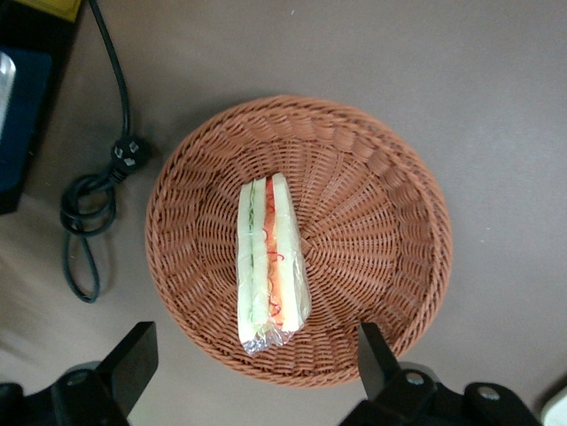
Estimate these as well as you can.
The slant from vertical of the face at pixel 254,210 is 42°.
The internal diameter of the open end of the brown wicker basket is 0.274 metres.
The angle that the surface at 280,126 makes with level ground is 58°.
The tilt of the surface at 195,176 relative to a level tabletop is 63°.
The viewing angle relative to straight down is 18°.
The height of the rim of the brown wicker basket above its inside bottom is 0.044 metres.
